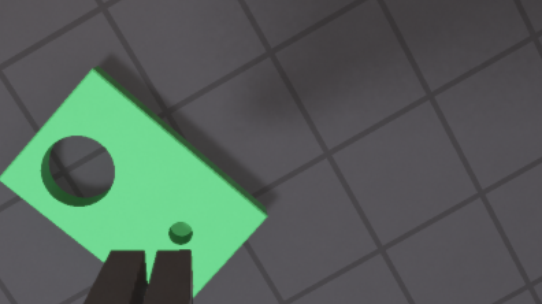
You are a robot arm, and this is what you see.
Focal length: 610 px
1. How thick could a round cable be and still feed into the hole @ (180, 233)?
0.7 centimeters
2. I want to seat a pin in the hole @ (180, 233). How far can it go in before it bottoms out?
0.7 centimeters
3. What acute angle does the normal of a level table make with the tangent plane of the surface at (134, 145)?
90 deg
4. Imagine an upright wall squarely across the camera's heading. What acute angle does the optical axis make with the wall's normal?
76 deg
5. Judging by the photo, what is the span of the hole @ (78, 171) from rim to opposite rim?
2.2 centimeters
